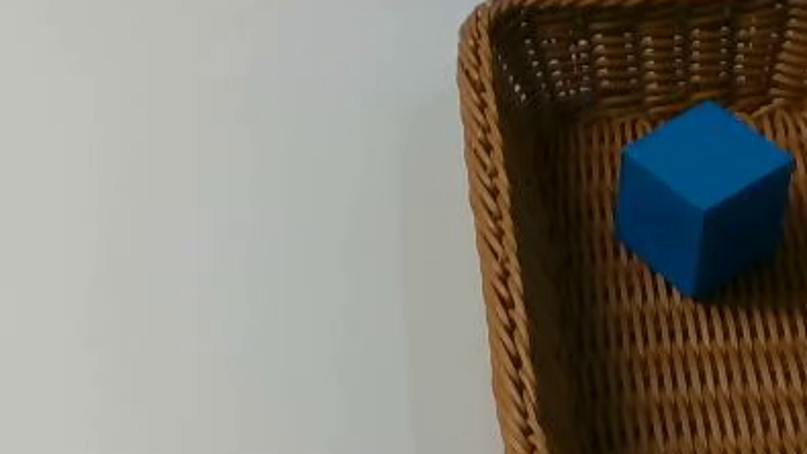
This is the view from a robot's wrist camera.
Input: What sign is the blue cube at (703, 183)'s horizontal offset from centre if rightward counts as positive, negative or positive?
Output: positive
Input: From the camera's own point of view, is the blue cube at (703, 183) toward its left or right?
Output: right
